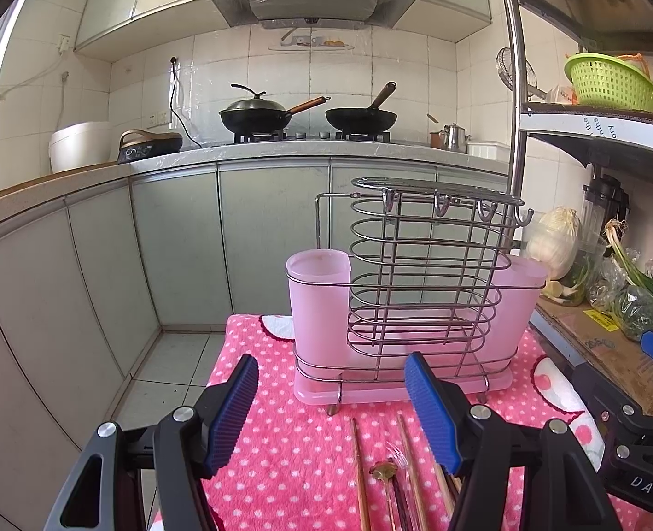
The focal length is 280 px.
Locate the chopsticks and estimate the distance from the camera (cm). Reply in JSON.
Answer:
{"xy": [362, 485], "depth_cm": 19.7}

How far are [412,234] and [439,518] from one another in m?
0.97

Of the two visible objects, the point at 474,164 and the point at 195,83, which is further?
the point at 195,83

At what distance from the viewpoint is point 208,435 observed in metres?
0.06

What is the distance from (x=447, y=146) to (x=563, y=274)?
0.94 m

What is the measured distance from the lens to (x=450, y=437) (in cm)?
6.4

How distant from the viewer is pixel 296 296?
0.818ft

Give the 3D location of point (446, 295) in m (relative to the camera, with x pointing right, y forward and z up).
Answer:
(0.526, 1.164, -0.127)

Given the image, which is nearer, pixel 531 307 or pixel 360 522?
pixel 360 522

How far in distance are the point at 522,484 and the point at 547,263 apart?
42.4 cm

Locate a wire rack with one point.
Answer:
[410,315]

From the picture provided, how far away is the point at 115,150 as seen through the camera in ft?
3.09

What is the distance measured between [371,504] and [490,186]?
3.768ft

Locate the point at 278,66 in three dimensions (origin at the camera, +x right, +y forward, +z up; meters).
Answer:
(-0.258, 1.229, 1.065)

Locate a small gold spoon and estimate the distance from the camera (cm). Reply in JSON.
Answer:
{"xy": [384, 474], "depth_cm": 20.9}

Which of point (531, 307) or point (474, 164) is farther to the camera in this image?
point (474, 164)

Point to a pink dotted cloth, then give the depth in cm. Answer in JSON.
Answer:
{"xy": [290, 471], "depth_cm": 21.5}

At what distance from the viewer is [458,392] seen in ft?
0.27

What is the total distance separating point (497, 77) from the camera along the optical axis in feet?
3.06

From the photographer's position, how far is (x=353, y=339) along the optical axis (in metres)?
0.29

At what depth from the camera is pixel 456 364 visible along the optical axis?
29.4 centimetres
